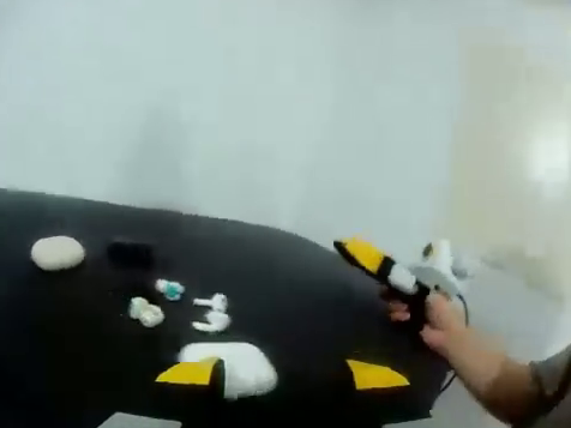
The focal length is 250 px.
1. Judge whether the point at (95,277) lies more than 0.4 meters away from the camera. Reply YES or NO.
NO
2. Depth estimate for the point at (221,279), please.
0.308 meters
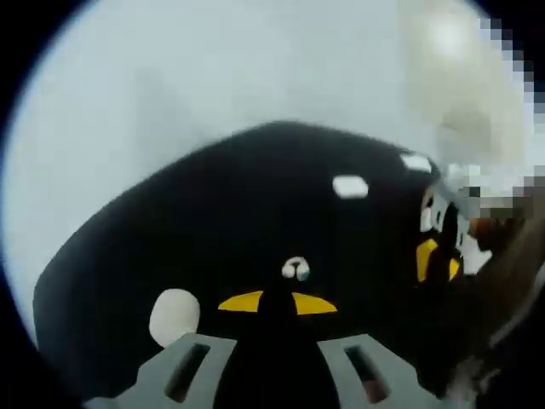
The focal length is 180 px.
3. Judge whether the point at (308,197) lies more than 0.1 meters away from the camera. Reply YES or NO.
YES
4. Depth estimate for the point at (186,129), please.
0.444 meters
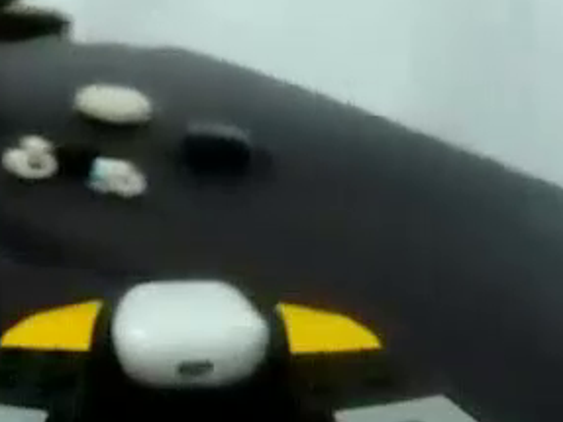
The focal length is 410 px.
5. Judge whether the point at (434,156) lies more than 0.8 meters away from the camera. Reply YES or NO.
NO
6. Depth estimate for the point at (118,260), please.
0.172 meters
